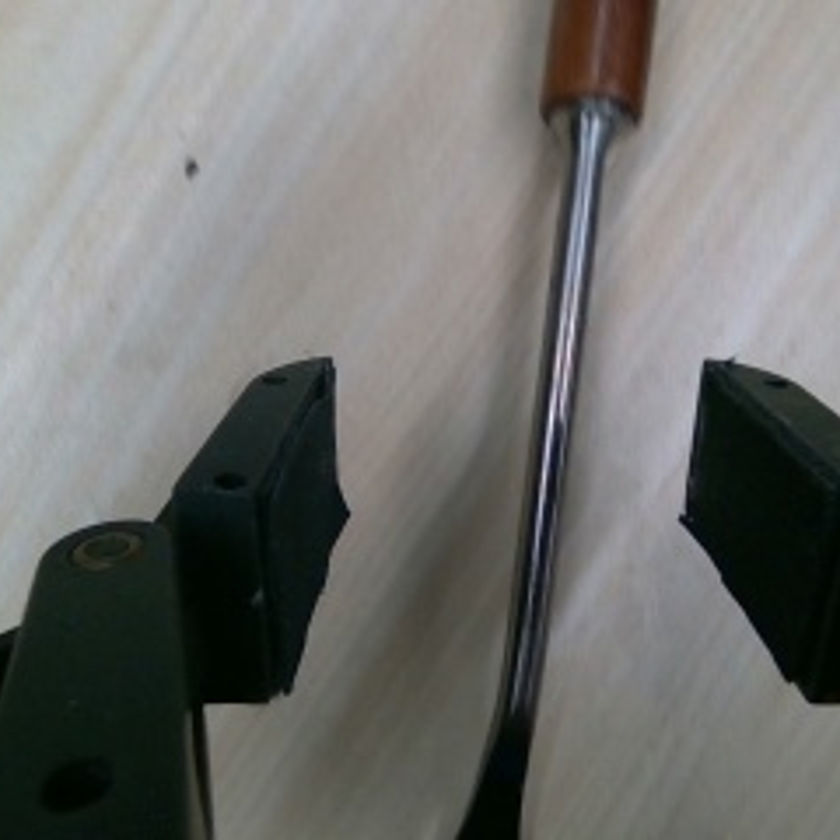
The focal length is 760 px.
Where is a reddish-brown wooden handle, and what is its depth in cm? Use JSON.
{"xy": [600, 54], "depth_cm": 12.2}
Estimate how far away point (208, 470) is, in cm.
7.7
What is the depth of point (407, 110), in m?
0.137
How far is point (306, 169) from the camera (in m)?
0.135
